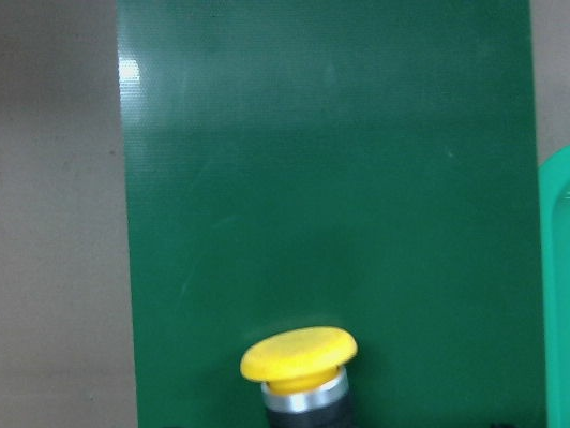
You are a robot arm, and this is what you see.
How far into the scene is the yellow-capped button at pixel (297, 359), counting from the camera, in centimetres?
15.2 centimetres.
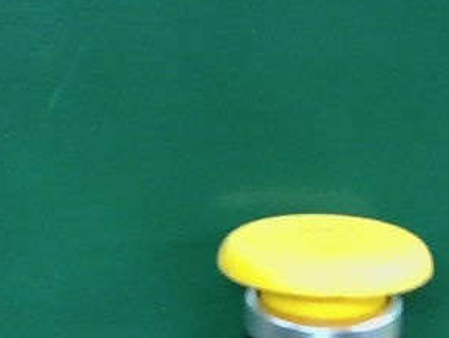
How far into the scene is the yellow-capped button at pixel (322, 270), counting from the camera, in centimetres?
12.4 centimetres.
